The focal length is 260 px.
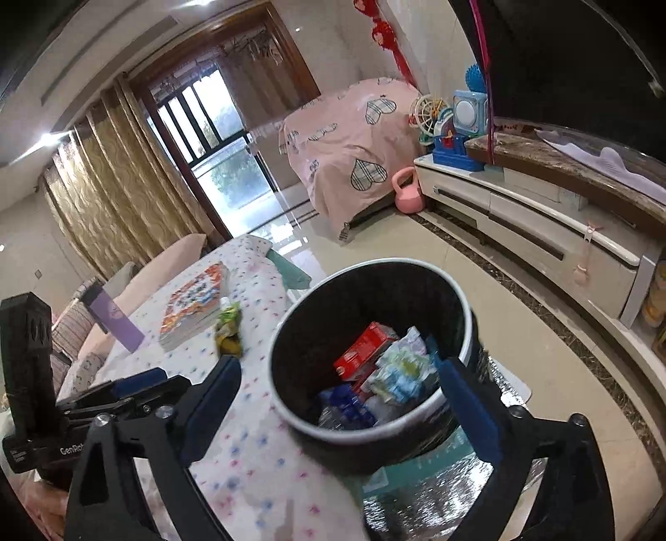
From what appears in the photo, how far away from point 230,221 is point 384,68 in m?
2.872

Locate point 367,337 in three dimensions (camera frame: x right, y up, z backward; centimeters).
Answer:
(3.7, -6.8, -32.3)

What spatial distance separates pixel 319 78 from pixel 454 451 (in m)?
2.483

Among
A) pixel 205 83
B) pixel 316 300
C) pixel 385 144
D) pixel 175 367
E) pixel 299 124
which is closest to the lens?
pixel 316 300

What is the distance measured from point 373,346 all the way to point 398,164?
1.249 metres

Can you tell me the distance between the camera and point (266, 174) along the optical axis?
11.063 ft

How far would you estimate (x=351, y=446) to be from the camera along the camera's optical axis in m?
0.159

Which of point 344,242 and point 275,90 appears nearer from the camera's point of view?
point 344,242

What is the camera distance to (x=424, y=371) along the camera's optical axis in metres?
0.238

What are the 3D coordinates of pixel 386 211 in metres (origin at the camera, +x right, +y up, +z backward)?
(0.302, 0.460, -1.561)

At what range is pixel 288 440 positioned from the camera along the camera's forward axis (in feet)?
0.646

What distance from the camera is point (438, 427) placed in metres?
0.154

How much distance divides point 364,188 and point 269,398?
4.246ft

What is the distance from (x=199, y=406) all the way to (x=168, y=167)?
2.401 metres

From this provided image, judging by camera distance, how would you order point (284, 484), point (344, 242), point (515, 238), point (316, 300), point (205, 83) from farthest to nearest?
point (205, 83) > point (344, 242) > point (515, 238) > point (316, 300) > point (284, 484)

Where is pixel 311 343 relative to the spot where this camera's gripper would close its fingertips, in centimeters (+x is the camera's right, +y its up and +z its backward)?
(-3.4, -3.7, -17.8)

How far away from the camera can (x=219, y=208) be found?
3416 millimetres

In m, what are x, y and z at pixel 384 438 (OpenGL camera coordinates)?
(0.031, -0.105, -0.151)

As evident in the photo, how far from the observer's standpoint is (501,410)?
0.064m

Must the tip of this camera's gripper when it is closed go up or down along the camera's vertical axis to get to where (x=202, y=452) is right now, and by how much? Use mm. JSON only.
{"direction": "down", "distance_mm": 21}

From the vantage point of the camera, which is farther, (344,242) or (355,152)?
(344,242)

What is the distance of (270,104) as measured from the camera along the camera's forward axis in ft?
8.925

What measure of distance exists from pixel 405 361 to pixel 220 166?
12.636 feet

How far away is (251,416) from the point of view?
0.231 metres

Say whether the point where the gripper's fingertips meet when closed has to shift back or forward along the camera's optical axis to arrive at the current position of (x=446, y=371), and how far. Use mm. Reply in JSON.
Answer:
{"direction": "back", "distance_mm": 33}

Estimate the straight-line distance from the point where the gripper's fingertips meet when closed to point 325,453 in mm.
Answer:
108

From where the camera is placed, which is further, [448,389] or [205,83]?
[205,83]
